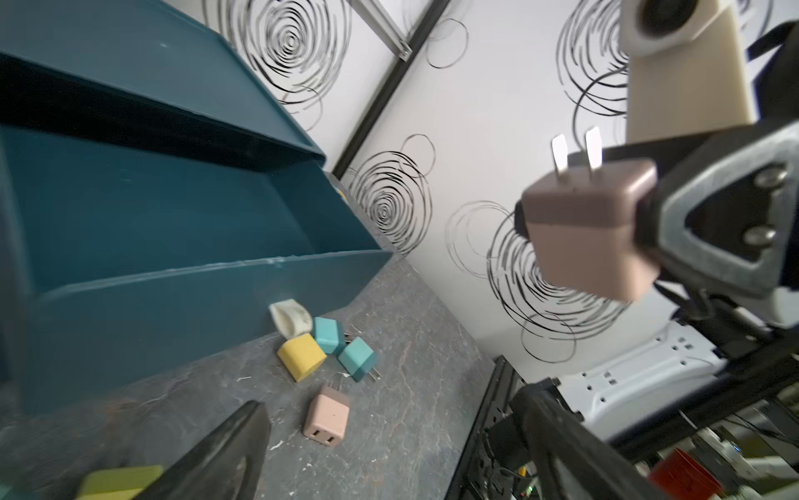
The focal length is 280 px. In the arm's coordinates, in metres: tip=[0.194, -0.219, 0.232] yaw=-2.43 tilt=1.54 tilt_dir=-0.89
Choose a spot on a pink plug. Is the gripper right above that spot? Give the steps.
Pink plug: pixel (588, 225)
Where the gripper would land: below the image
Error right in the image ~ 0.029 m
Error up in the image ~ 0.037 m
Image right, in the arm's axes = (cos(yaw), sin(yaw)) = (cos(-2.43), sin(-2.43)) = (-0.757, -0.653)
Image up, in the arm's axes = (-sin(yaw), cos(yaw)) = (0.653, -0.757)
Move = error right * image right + error up * image up = 0.029 * (-0.757, -0.653) + 0.037 * (0.653, -0.757) = (0.002, -0.047) m
Goal = tip + move = (0.194, -0.219) + (0.002, -0.047) = (0.196, -0.266) m
Length of the move = sqrt(0.002**2 + (-0.047)**2) = 0.047 m
Lined up (within 0.02 m)? 0.047 >= 0.02, so no
